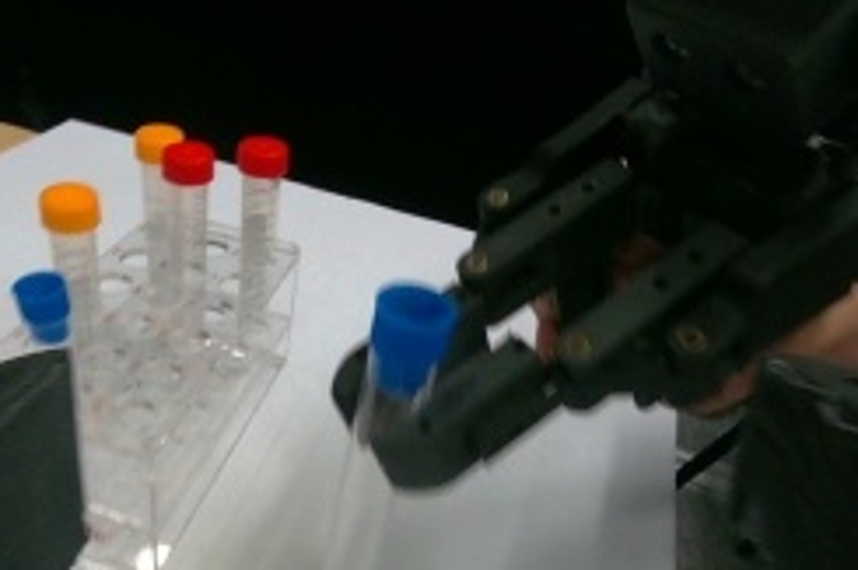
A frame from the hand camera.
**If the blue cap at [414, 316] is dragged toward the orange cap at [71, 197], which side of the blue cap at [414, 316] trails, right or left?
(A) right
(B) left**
A

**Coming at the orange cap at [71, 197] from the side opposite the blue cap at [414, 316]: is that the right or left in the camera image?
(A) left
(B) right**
A

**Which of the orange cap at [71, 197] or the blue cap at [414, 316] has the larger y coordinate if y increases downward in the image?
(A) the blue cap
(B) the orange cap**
A

